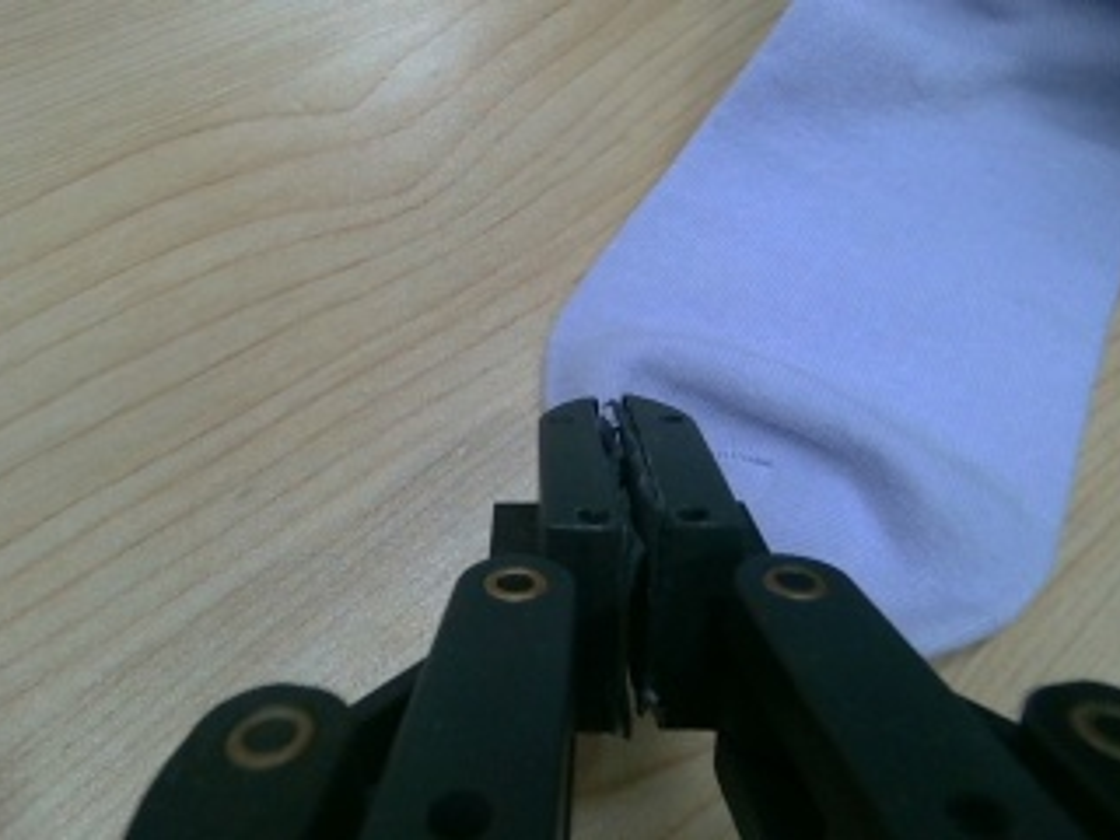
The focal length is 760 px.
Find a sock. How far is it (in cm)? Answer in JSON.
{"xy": [852, 288], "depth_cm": 11.9}
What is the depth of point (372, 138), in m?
0.146
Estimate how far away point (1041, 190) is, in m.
0.141
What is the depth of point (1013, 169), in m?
0.144
